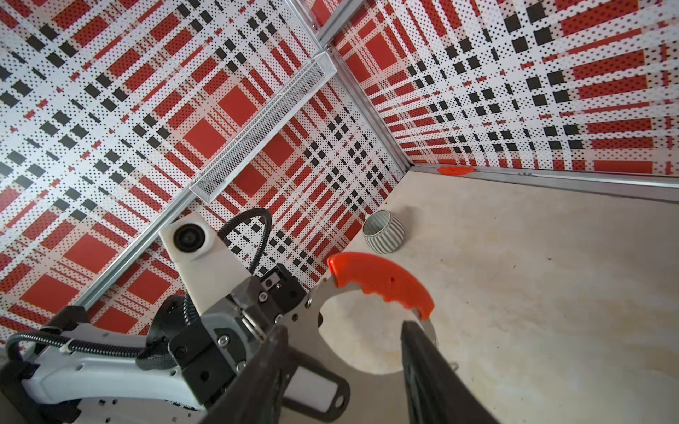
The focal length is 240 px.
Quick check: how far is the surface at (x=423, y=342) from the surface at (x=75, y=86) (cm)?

77.8

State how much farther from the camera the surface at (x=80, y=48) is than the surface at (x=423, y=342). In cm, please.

41.3

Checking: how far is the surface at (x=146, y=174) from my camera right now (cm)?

57.7

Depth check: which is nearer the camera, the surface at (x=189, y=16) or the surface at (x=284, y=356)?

surface at (x=284, y=356)

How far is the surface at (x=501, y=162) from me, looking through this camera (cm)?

58.0

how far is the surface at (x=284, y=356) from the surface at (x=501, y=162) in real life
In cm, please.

65.6

